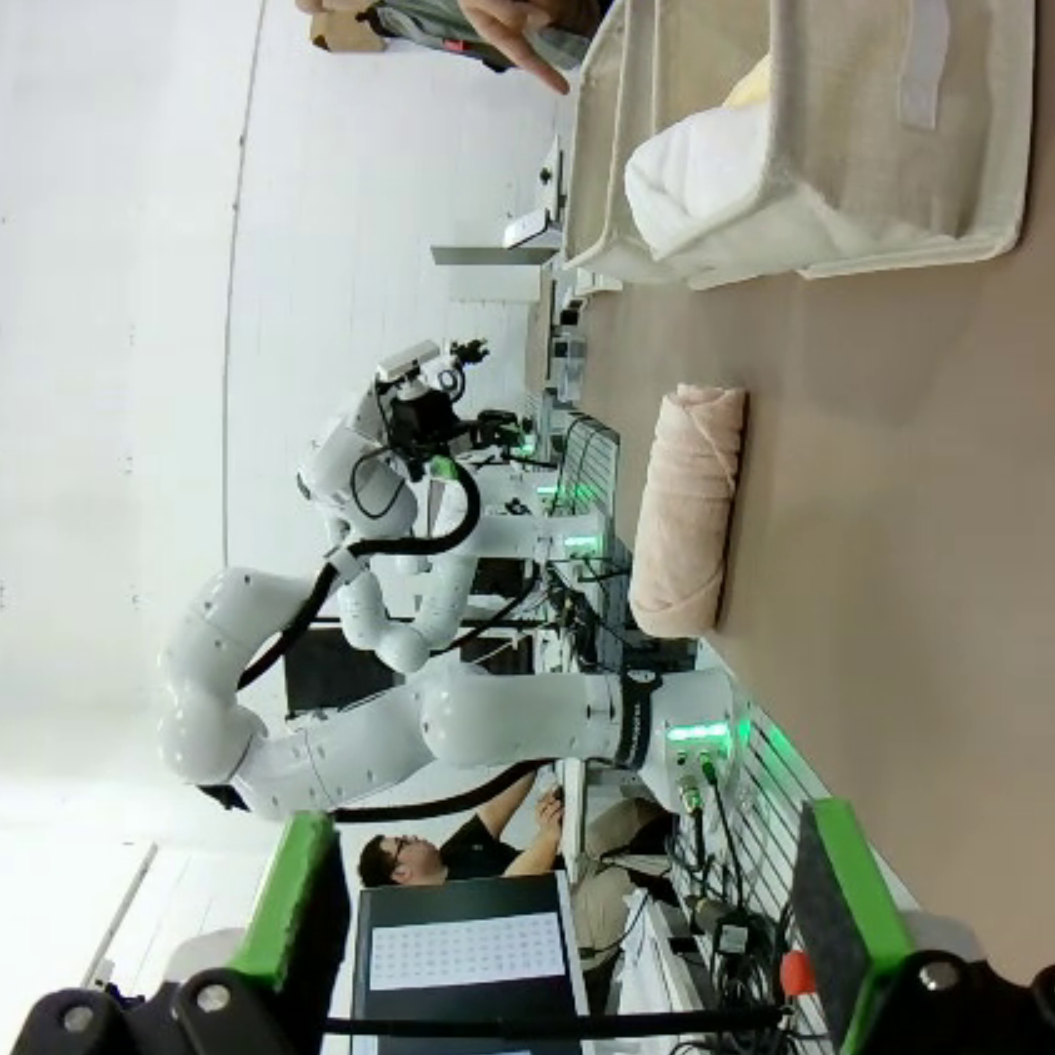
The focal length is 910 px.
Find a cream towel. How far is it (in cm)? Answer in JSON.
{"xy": [686, 506], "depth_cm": 73.6}
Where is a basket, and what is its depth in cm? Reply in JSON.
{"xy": [853, 148], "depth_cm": 33.6}
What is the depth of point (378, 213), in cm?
463.9
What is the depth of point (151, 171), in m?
4.164
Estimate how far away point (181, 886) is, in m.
3.566
